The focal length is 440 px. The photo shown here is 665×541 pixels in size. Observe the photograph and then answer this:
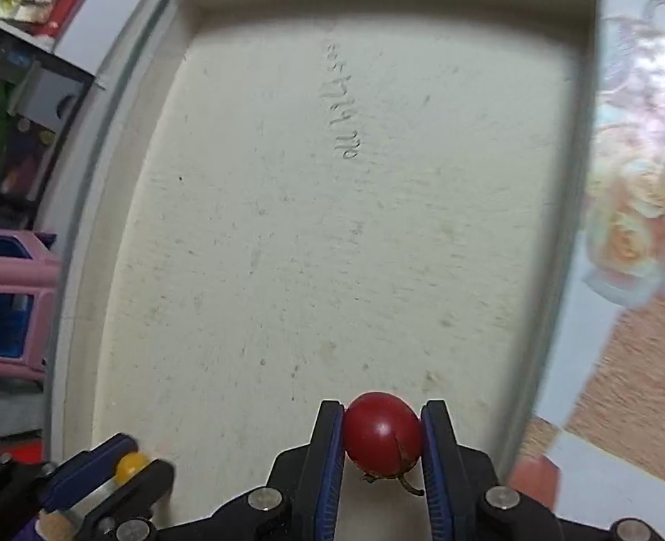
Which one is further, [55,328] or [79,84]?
[79,84]

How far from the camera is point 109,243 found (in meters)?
0.207

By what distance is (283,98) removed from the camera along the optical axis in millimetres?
185

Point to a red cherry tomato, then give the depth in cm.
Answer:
[382,438], 10.3 cm

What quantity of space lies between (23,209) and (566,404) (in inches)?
60.38

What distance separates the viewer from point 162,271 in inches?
7.88

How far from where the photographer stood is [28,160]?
1.132 meters

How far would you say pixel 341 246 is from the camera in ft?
0.538

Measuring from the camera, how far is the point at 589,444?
0.122m

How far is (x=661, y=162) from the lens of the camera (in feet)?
0.407

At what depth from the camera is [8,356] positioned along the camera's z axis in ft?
3.219

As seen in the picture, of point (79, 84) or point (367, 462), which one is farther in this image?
point (79, 84)

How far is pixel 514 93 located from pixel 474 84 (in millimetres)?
16

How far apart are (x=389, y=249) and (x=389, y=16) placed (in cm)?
10.7

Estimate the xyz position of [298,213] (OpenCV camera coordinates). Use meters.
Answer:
(-0.014, -0.023, 0.173)

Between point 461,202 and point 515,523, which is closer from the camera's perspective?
point 515,523

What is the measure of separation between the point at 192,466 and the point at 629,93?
24.5 centimetres

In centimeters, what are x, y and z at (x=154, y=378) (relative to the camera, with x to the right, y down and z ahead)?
(-8.7, 5.0, 19.5)
